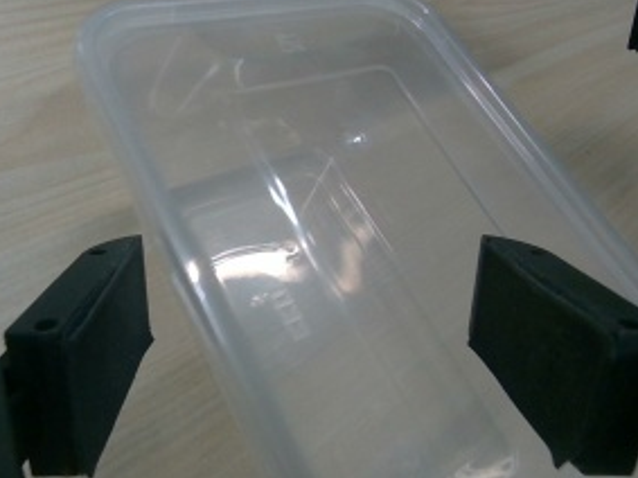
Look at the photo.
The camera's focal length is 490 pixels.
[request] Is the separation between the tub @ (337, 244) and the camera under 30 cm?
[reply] yes
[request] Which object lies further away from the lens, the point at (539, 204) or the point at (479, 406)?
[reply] point at (539, 204)
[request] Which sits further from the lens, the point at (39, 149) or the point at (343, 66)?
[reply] point at (343, 66)
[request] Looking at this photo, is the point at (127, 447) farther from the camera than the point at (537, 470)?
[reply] no
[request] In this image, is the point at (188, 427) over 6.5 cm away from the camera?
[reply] yes
